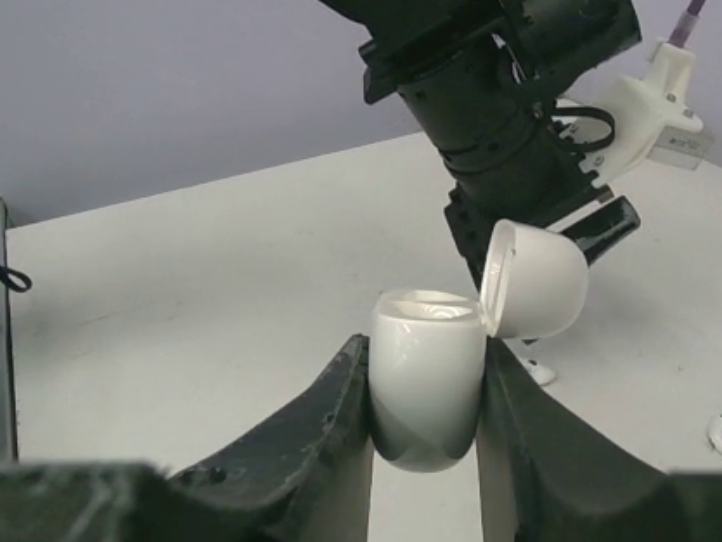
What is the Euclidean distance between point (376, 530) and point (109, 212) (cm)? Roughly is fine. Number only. 48
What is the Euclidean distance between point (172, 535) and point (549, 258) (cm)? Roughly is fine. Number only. 9
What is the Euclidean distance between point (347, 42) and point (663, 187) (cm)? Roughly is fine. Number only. 42
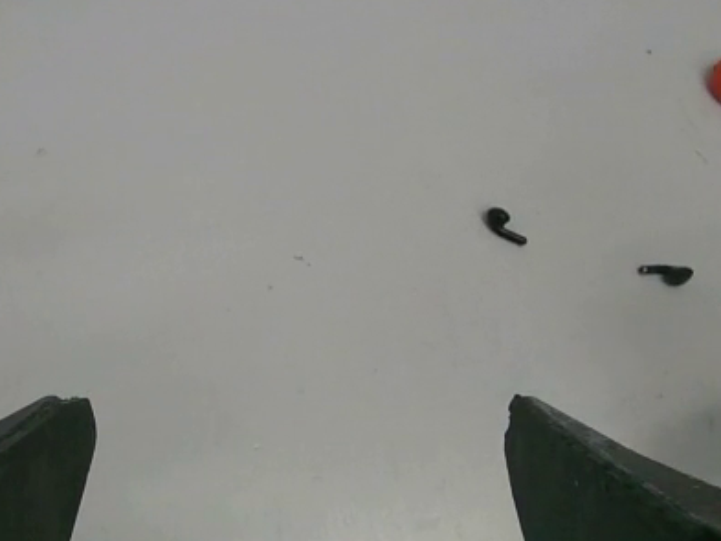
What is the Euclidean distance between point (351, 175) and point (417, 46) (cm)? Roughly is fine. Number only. 13
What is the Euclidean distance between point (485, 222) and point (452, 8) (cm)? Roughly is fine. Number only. 19
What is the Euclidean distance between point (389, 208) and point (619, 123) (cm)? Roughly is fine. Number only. 20
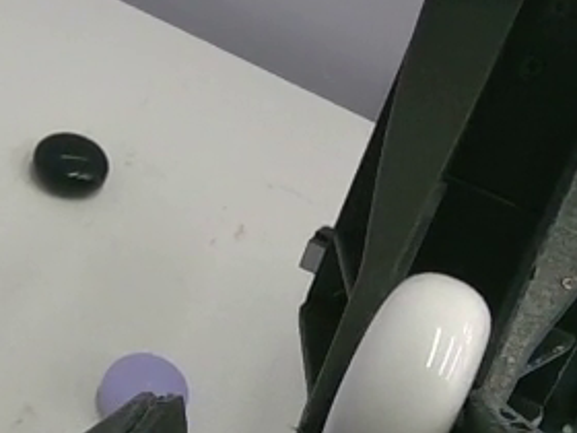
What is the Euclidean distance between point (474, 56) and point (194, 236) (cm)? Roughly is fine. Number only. 39
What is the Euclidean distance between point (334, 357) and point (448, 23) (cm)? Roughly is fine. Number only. 8
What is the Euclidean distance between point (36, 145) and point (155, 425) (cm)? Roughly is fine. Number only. 45
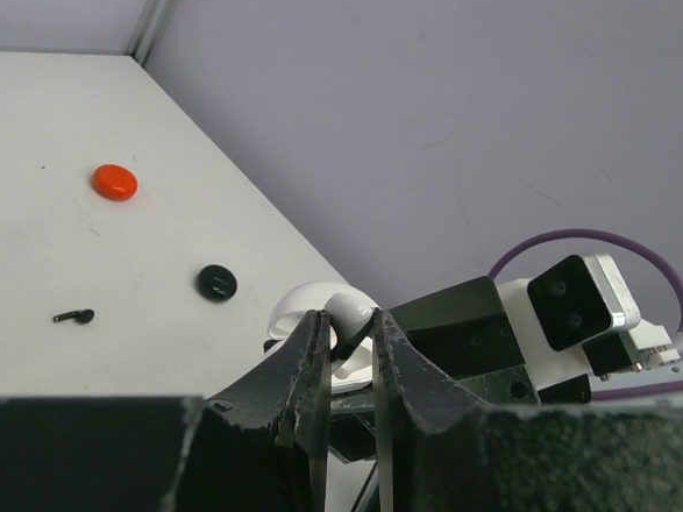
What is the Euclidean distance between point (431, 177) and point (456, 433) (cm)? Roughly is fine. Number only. 66
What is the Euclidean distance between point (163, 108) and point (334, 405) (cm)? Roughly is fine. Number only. 68
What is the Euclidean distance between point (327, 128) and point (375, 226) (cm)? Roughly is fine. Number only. 17
